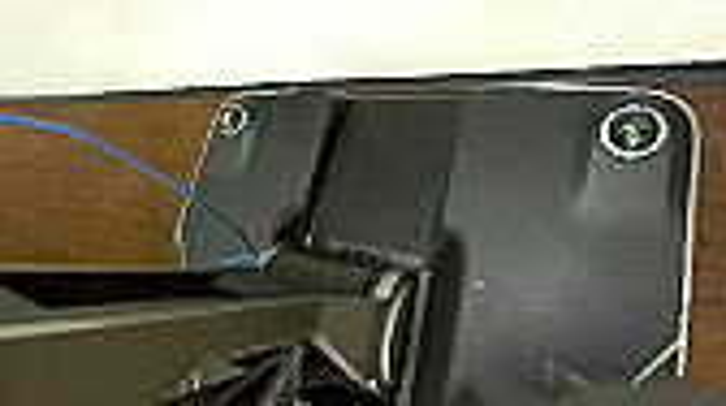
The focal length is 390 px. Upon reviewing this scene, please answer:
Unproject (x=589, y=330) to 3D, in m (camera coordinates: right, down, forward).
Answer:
(0.218, 0.124, 0.374)

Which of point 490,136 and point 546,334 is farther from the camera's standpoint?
point 490,136

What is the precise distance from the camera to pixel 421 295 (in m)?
0.394

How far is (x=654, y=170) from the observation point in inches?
14.93

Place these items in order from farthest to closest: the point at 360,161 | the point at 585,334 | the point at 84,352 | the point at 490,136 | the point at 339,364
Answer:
1. the point at 360,161
2. the point at 490,136
3. the point at 585,334
4. the point at 339,364
5. the point at 84,352

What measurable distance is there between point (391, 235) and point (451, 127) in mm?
166

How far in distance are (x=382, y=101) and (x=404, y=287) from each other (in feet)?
1.025

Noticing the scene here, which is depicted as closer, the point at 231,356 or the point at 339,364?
the point at 231,356

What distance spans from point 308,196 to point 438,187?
0.578ft

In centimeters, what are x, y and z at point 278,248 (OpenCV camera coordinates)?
(-9.6, 5.3, 44.7)

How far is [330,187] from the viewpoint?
1.848 feet

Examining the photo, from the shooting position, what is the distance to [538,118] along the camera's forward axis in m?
0.436

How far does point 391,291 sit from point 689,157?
0.311 m

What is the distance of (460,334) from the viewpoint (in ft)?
1.321

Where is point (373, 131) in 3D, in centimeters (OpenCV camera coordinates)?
(1.7, -10.3, 57.1)

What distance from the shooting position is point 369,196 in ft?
1.751

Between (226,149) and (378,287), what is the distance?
0.384m

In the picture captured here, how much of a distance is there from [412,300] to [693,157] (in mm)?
299

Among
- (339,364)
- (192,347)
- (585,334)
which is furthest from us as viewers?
(585,334)

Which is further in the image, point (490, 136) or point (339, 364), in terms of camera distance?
point (490, 136)

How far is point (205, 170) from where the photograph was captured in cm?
63.6

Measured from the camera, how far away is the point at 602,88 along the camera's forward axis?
41.5 centimetres

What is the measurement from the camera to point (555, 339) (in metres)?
0.381
